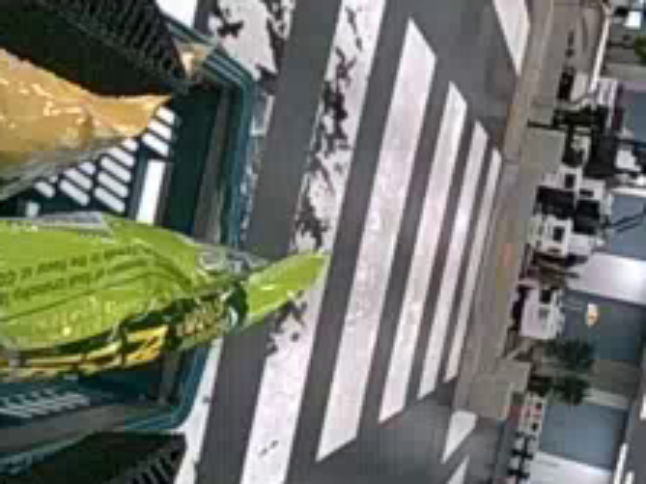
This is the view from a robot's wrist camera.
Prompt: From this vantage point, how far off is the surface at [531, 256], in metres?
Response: ~9.27 m

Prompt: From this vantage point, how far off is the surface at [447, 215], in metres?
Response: ~4.54 m

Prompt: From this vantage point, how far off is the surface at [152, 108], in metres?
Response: ~0.27 m

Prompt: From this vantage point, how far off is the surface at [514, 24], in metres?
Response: ~5.40 m

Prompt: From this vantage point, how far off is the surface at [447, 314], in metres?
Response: ~5.19 m

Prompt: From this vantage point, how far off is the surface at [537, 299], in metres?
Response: ~8.63 m

